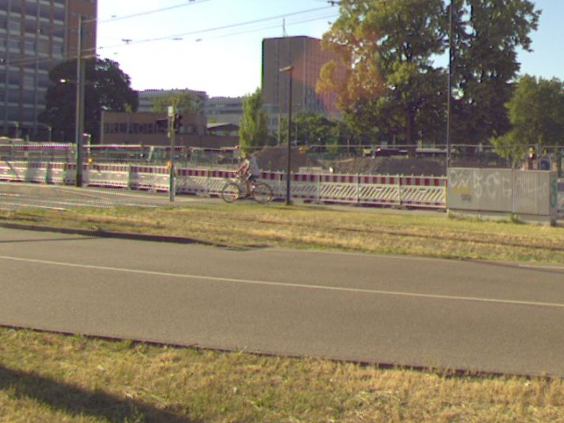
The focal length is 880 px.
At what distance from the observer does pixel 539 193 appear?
21378mm

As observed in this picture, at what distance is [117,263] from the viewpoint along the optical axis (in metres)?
12.3

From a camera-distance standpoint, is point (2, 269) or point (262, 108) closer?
point (2, 269)

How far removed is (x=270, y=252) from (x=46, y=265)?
364 centimetres

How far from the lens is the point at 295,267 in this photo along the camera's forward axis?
12.3m

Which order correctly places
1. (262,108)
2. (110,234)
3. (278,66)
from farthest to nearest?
(262,108)
(278,66)
(110,234)

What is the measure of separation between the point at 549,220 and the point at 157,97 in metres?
16.6

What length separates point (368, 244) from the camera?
16.3 meters

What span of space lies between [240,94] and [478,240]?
6426cm

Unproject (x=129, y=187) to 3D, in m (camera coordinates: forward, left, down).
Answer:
(40.33, 6.54, -1.09)

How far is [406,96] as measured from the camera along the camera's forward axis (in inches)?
3085

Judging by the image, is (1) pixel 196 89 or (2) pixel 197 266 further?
(1) pixel 196 89

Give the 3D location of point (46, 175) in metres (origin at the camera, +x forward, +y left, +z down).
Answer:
(47.32, 11.74, -1.85)

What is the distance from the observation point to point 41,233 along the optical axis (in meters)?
17.7

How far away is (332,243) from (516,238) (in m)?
4.46

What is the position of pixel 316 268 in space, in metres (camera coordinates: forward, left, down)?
(11.87, -0.49, 0.74)

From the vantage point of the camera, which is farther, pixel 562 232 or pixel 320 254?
pixel 562 232

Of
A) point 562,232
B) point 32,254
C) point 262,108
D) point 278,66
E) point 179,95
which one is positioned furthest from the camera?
point 262,108

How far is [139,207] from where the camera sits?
2749cm

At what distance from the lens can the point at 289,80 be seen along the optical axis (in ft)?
96.5

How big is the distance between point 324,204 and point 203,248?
14.8 m

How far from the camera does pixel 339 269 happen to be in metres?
12.1

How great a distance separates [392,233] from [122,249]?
6628 millimetres
